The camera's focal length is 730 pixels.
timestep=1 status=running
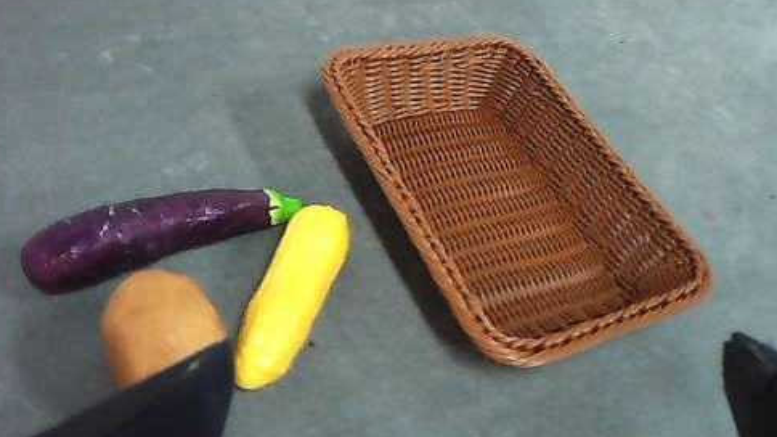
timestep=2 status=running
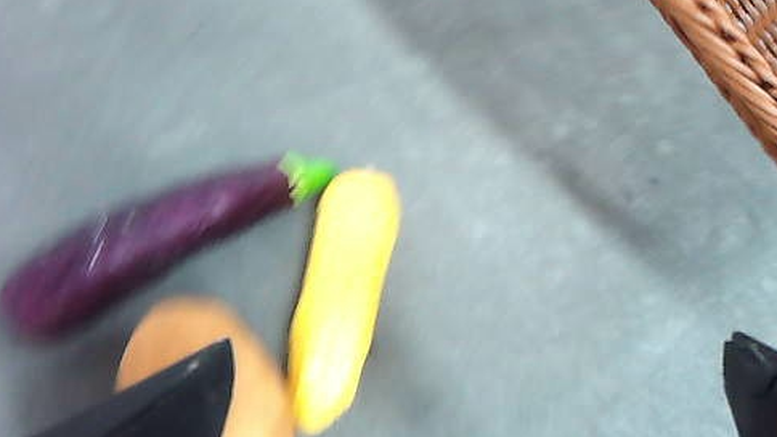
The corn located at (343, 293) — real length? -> 14.0cm.
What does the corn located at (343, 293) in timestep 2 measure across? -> 4.0cm.
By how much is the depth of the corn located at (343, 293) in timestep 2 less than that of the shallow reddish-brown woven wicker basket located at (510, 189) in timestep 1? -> 23.8cm.
